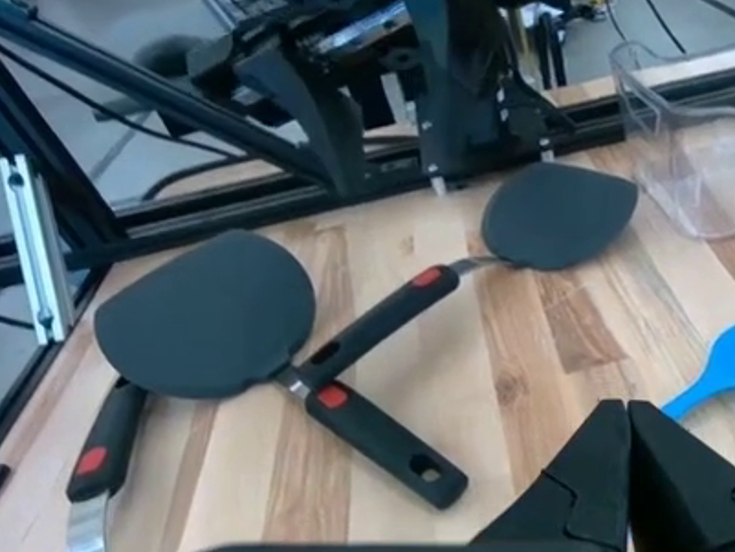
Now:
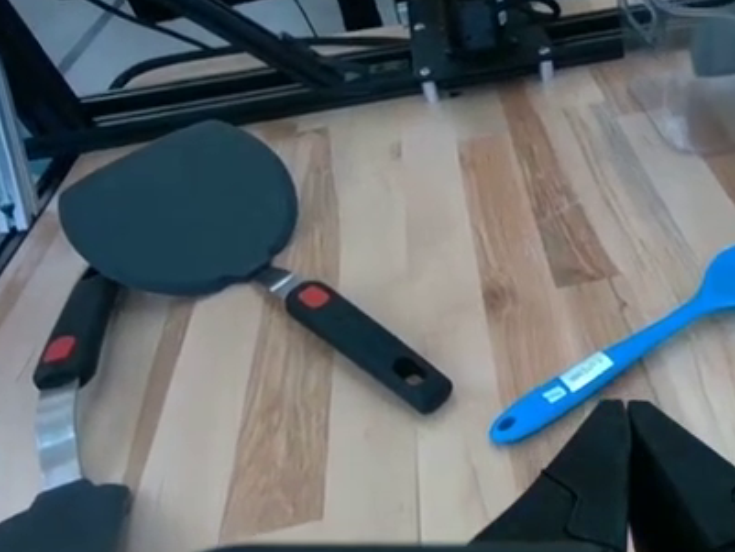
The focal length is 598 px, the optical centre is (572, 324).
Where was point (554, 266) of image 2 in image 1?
[562, 352]
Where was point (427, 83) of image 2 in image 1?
[436, 178]
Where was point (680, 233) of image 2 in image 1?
[684, 313]
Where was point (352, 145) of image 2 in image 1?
[367, 241]
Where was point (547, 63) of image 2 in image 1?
[547, 153]
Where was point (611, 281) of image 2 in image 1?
[618, 364]
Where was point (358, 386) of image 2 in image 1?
[376, 483]
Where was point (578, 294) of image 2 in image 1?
[586, 379]
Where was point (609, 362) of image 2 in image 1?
hidden
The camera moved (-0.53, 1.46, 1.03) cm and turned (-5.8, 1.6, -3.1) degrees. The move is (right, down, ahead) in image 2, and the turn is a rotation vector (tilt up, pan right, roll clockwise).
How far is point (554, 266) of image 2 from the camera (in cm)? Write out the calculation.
In image 1: (562, 352)
Lens distortion: small
Corrected for the turn = (562, 352) rotated by (5.8, -1.6, 3.1) degrees = (545, 290)
Shift in y = 290 - 266 = 24 px
Pixels from centre = 290 - 324 = -34 px
Depth = (focal length · move down - pixels from centre · move ahead) / shift = (598 · 1.46 - (-34) · 1.03) / 24 = (873.08 - (-35.02)) / 24 = 908.1 / 24 = 37.8 cm
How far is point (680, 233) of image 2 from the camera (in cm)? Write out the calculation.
In image 1: (684, 313)
Lens distortion: small
Corrected for the turn = (684, 313) rotated by (5.8, -1.6, 3.1) degrees = (670, 258)
Shift in y = 258 - 233 = 25 px
Pixels from centre = 258 - 324 = -66 px
Depth = (focal length · move down - pixels from centre · move ahead) / shift = (598 · 1.46 - (-66) · 1.03) / 25 = (873.08 - (-67.98)) / 25 = 941.06 / 25 = 37.6 cm
